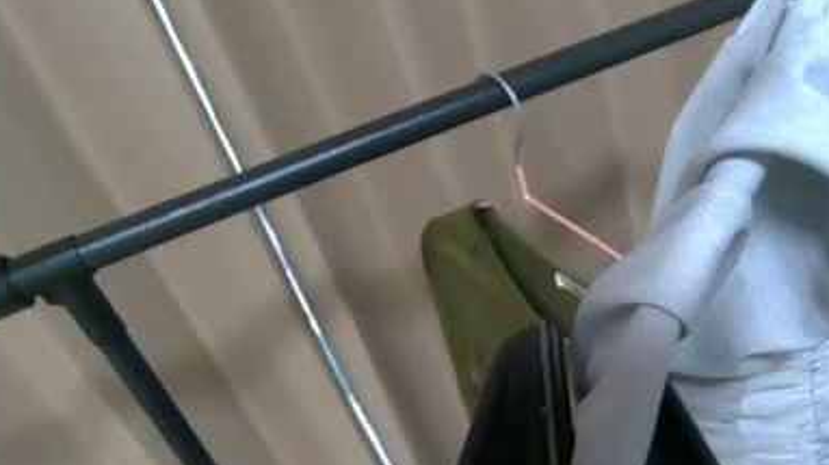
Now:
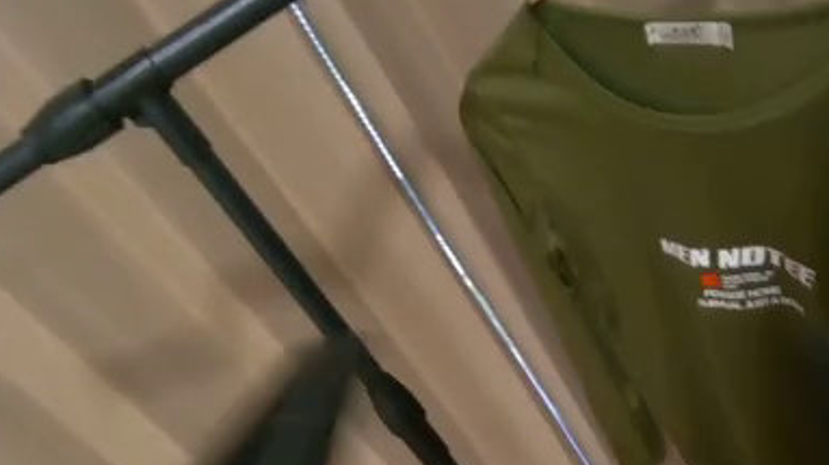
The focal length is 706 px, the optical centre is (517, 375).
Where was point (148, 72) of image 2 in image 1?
[71, 263]
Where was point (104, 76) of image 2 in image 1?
[25, 257]
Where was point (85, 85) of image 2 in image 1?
[2, 262]
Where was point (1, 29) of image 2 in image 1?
out of view
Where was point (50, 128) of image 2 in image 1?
out of view
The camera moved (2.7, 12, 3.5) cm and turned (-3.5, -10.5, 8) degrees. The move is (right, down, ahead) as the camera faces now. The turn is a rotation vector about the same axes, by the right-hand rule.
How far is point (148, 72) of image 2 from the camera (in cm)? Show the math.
In image 1: (71, 263)
Lens distortion: small
Corrected for the turn = (71, 263) rotated by (3.5, 10.5, -8) degrees = (219, 280)
Shift in y = 280 - 72 = 208 px
Pixels from centre = 280 - 375 = -95 px
Depth = (focal length × move down - pixels from centre × move ahead) / shift = (706 × 12 - (-95) × 3.5) / 208 = (8472 - (-332.5)) / 208 = 8804.5 / 208 = 42.3 cm
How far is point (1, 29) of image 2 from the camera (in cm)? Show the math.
In image 1: out of view, so can't triangulate
Depth ≈ 51.7 cm
